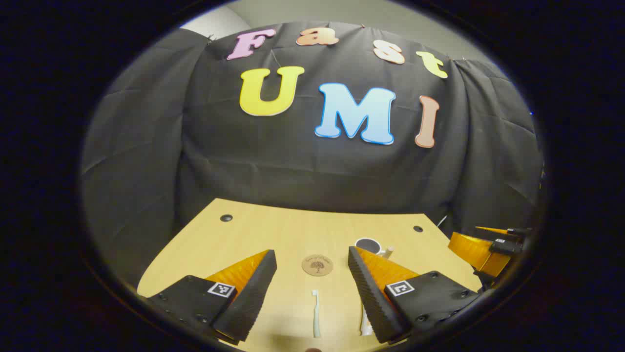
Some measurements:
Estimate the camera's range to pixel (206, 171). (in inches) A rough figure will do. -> 23
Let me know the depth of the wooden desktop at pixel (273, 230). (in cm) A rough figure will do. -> 49
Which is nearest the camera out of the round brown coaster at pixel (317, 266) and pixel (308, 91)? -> round brown coaster at pixel (317, 266)
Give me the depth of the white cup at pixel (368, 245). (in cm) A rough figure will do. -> 38
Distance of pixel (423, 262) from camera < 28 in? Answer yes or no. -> Yes
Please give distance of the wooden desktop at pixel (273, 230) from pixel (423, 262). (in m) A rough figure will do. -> 0.54
